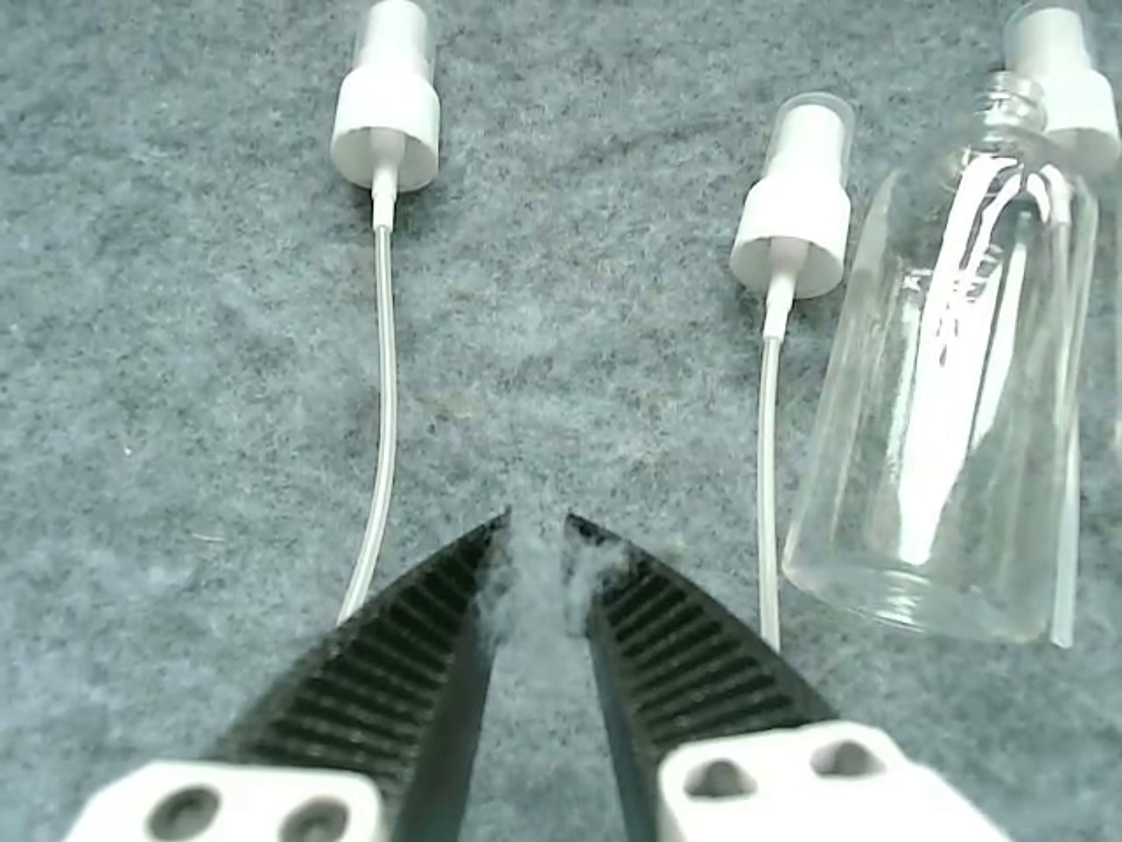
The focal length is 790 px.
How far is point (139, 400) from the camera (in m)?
0.171
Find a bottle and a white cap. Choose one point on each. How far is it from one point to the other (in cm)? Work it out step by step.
Bottle: pixel (924, 527), depth: about 13.9 cm
White cap: pixel (800, 202), depth: about 16.6 cm
Gap across the image: about 6.6 cm
Depth gap = 16.6 - 13.9 = 2.7 cm
Total distance = sqrt(gap across the image^2 + depth gap^2) = sqrt(6.6^2 + 2.7^2) = 7.1 cm
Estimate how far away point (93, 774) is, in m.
0.146
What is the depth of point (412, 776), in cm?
8.0
